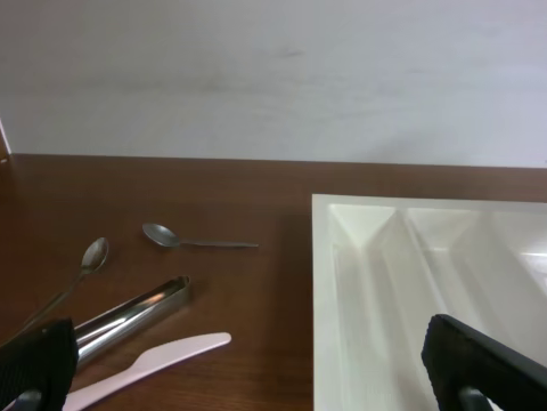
is the spoon located at <162, 235> left of the jaws
Return a boolean. true
The pale utensil located at <179, 349> is the target. How far do I shift sideways and vertically to align, in centimeters? left 5.9 and down 16.1
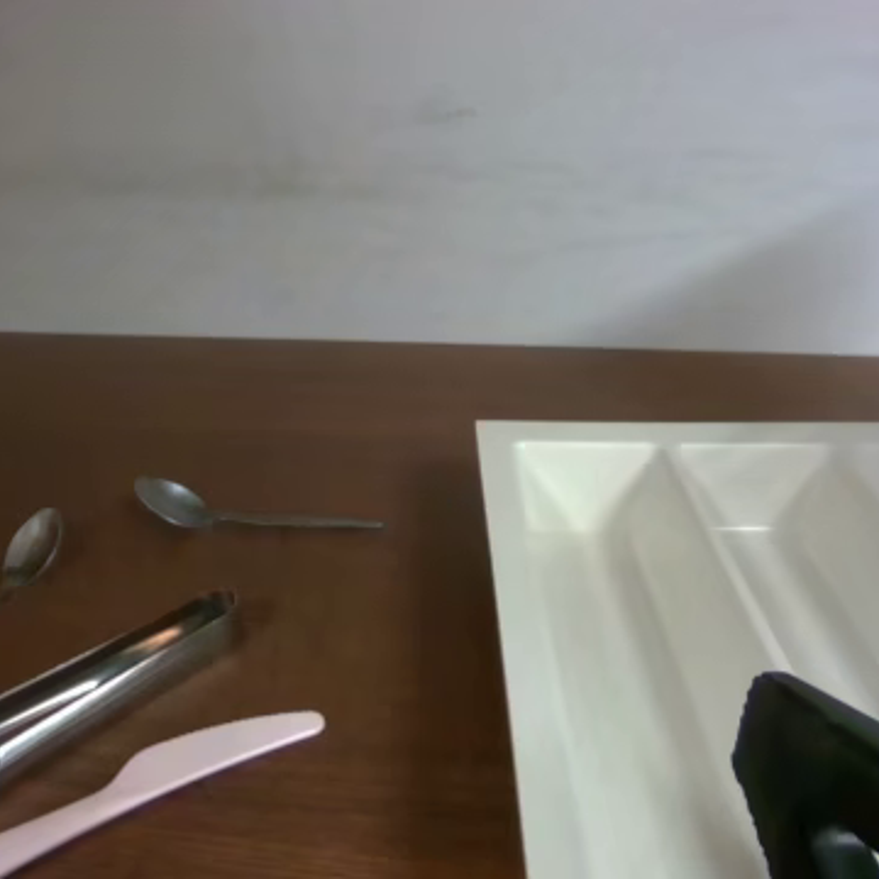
is the pale utensil located at <213, 748> left of the jaws
Return a boolean. true
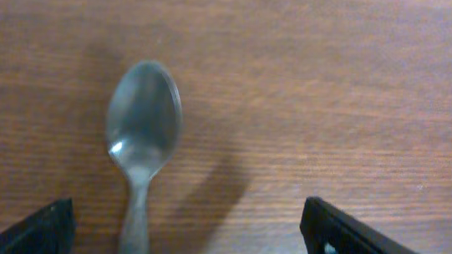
is the spoon located at <143, 130> left of the jaws
Return a boolean. true
